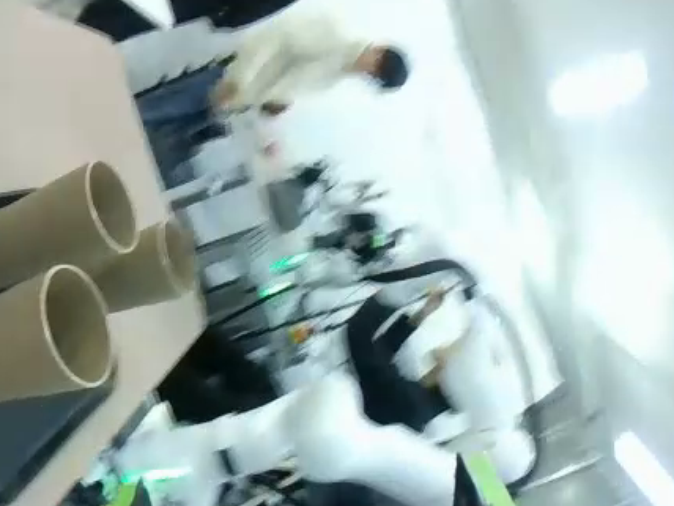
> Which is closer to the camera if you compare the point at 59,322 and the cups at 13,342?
The closer one is the cups at 13,342.
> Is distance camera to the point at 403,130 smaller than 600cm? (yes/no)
yes
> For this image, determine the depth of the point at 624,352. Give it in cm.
295.9cm, roughly.
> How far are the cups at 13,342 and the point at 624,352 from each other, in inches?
Somewhere around 128.5in.
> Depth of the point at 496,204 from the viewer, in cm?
Approximately 351.8cm.
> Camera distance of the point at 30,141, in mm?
Looks like 616mm.
